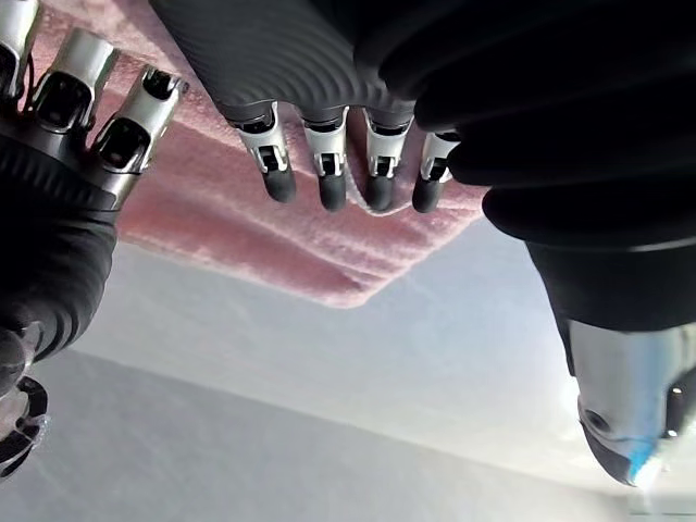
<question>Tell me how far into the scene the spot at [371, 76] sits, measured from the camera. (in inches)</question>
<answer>2.8 inches</answer>
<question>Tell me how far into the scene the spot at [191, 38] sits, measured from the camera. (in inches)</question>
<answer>2.4 inches</answer>
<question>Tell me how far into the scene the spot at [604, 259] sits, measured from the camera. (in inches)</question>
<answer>2.1 inches</answer>
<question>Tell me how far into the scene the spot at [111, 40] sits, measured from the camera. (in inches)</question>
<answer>3.9 inches</answer>
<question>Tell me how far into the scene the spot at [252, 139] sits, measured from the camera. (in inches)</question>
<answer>4.5 inches</answer>
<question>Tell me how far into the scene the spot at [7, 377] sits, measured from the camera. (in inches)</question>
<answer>3.5 inches</answer>
